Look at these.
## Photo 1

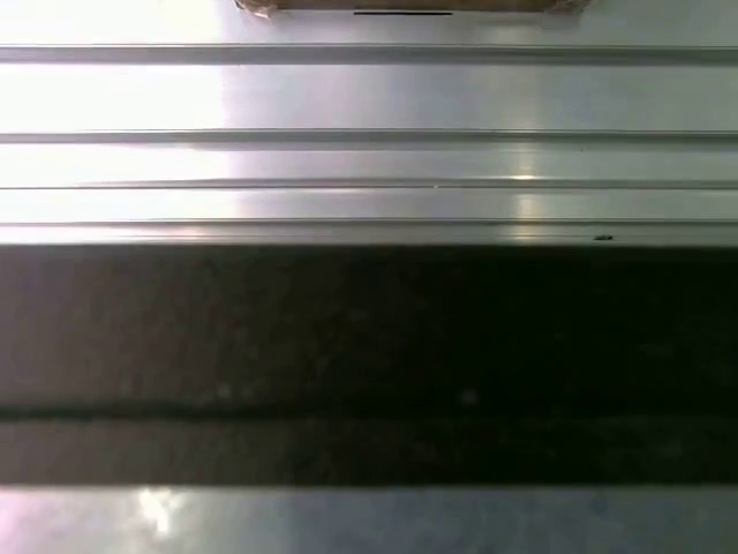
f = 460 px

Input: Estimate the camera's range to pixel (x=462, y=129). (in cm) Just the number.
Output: 20.5
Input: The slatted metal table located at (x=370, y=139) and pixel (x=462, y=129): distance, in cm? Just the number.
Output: 4.2
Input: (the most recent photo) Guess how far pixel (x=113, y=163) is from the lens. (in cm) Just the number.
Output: 20.4
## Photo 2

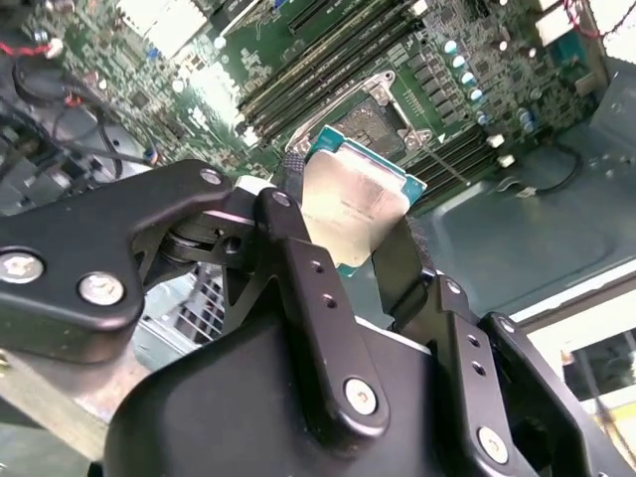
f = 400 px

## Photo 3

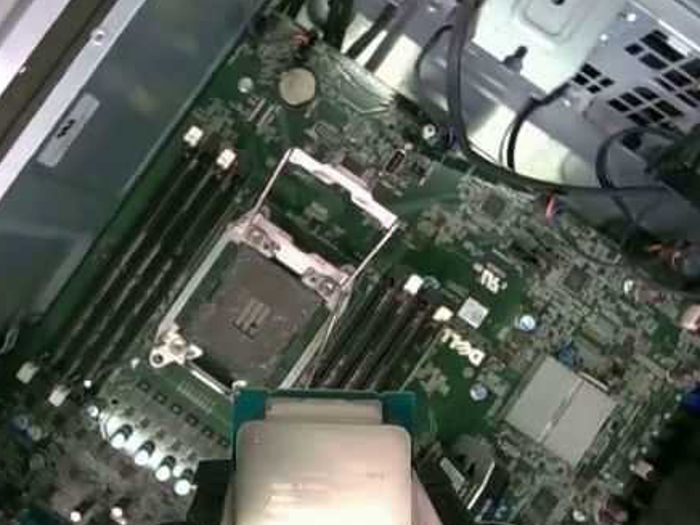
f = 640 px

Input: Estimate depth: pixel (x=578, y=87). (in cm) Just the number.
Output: 36.2
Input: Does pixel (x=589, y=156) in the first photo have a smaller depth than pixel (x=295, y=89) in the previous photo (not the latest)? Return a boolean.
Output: true
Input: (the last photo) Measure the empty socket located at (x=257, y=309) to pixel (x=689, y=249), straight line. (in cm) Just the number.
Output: 22.6
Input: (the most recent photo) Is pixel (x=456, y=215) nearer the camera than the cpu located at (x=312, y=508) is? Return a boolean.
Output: false
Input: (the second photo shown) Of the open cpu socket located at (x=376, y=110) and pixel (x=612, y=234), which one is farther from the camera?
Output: open cpu socket located at (x=376, y=110)
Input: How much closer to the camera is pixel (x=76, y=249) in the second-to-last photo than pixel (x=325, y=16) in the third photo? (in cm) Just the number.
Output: 29.0
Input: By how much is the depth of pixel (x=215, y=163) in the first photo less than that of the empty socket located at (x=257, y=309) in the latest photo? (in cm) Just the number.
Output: 12.9
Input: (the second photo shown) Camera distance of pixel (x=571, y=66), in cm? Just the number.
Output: 27.9
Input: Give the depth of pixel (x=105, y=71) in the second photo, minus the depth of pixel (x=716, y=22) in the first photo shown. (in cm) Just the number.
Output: 8.7
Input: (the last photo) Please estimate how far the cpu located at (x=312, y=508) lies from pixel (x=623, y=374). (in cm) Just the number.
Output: 25.3
